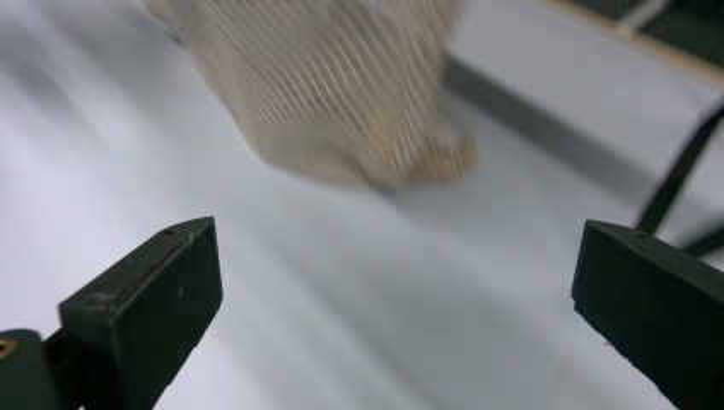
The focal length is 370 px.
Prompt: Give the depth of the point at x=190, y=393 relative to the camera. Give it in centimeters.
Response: 17.8 cm

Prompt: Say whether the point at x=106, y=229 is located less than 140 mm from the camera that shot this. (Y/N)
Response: N

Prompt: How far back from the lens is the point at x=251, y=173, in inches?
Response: 9.7 in

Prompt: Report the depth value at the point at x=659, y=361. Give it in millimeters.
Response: 69 mm

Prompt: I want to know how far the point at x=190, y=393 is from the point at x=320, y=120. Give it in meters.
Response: 0.151 m

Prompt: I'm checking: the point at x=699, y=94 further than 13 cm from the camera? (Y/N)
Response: Y

